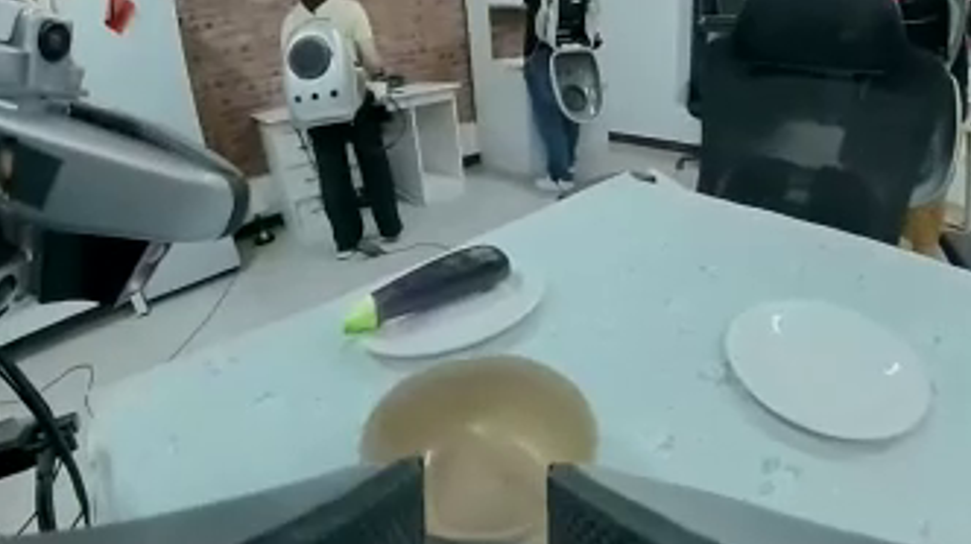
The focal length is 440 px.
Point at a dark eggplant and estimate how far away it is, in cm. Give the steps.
Pixel: (437, 288)
Opposite edges: (351, 311), (507, 259)
Size in pixels = √((507 - 351)² + (311 - 259)²) = 164 px
Real size ≈ 14.4 cm
Depth = focal length × real size / size in pixels = 440 × 14.4 / 164 = 38.6 cm
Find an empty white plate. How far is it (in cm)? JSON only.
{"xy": [826, 369], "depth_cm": 26.3}
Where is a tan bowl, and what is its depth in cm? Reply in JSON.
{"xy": [481, 425], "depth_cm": 24.6}
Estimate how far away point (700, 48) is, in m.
3.341
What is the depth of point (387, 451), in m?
0.216
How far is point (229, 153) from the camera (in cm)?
250.4
